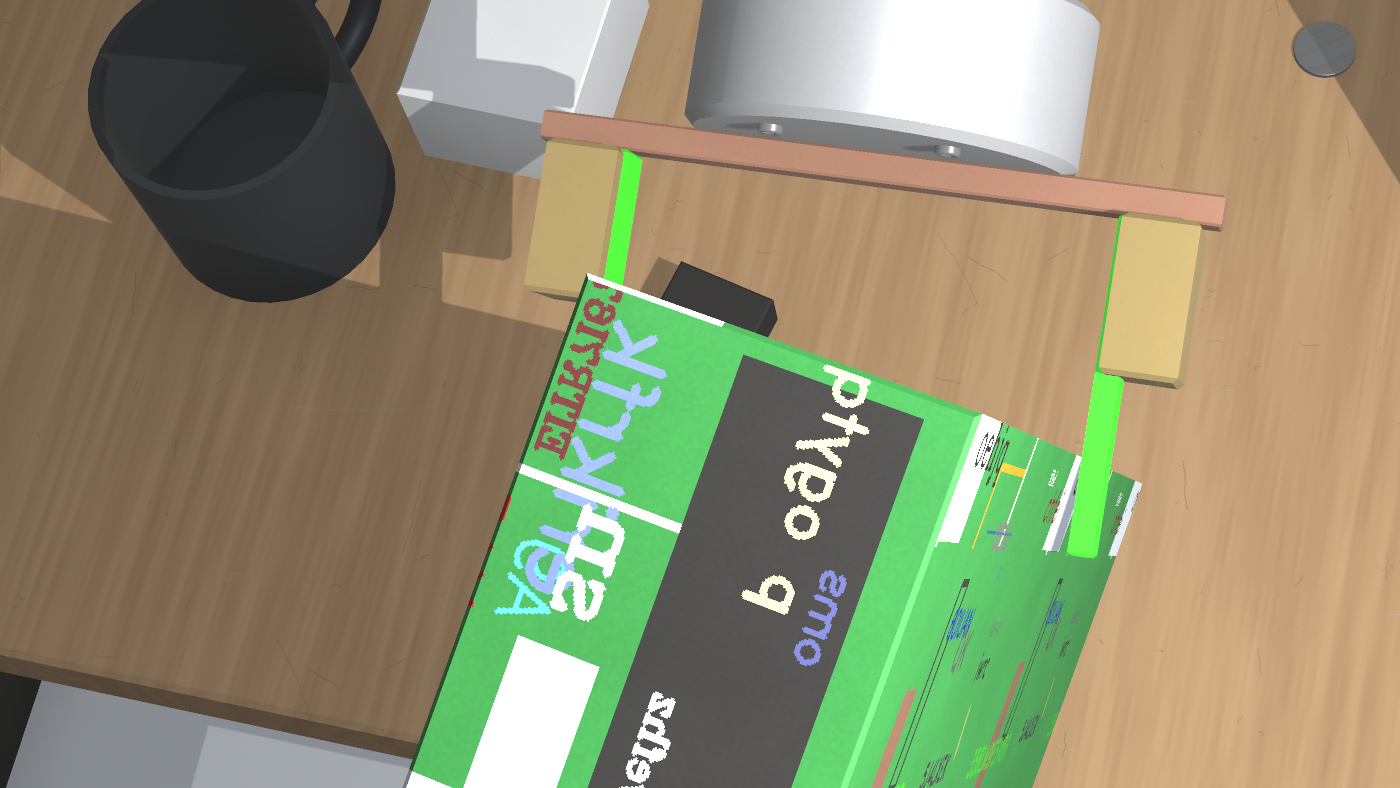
(1) The coin at pixel (1324, 49) is how far from the camera? I need it in cm. Leave out the unit.
Solution: 85.8
(2) Give an estimate of the distance between the point at (661, 632) and the coin at pixel (1324, 49). I need it in cm. Leave out the unit.
Solution: 54.1
(3) Please tell me the depth of the point at (759, 99) as seen from the camera. I need it in cm. Leave out the unit.
Solution: 49.3
(4) Depth to the point at (1062, 761), please. I need it in cm. Leave out the unit.
Solution: 78.5
(5) Of the point at (492, 138) and the point at (661, 632), which one is farther from the camera?
Solution: point at (492, 138)
(6) Work out how far the point at (969, 682) is from the camera's viewpoint. I need it in cm. Leave out the unit.
Solution: 46.0
(7) Between the point at (529, 406) and the point at (178, 134), what's the distance? I need it in cm. Leave out the unit.
Solution: 15.2
